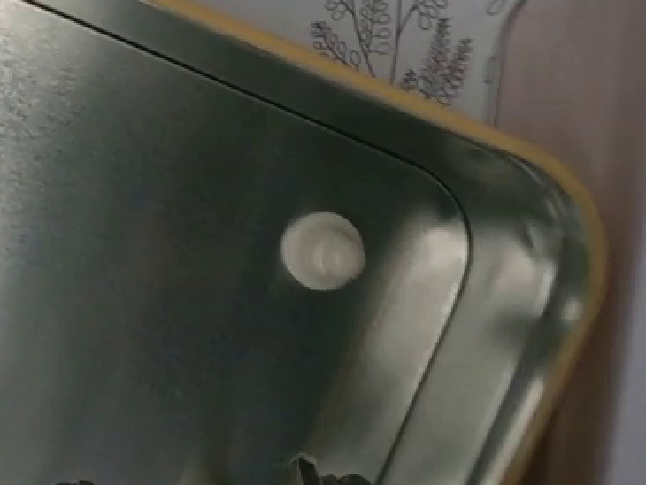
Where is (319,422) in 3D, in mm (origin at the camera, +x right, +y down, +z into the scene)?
(-2, 39, 165)

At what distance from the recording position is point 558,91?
0.489ft

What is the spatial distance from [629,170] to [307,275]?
6.3 cm

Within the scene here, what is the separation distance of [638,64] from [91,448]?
0.123 metres

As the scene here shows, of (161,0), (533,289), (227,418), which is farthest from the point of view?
(227,418)

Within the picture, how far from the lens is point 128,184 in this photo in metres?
0.154

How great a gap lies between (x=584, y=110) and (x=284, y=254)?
6.2 centimetres

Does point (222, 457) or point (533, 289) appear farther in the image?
point (222, 457)

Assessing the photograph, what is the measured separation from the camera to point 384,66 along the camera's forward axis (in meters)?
0.168

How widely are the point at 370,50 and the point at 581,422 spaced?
0.086 meters

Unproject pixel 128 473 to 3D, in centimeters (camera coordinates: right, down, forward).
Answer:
(-4.2, 5.0, 15.8)

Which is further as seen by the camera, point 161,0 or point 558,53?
point 558,53

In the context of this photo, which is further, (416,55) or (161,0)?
(416,55)

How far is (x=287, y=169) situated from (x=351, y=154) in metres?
0.014

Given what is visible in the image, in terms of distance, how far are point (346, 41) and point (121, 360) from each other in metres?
0.083

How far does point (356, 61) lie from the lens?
16.7cm

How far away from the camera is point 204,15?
112 millimetres

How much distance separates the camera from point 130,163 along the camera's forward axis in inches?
6.06

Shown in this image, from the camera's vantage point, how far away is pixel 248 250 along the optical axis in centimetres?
16.0

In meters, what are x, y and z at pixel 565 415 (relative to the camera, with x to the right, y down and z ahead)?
(0.038, 0.028, 0.129)

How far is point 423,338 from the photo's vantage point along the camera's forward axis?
0.550ft

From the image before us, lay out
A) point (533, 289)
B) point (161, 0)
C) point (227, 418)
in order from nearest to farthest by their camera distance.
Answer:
point (161, 0)
point (533, 289)
point (227, 418)

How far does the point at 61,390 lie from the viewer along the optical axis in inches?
6.06
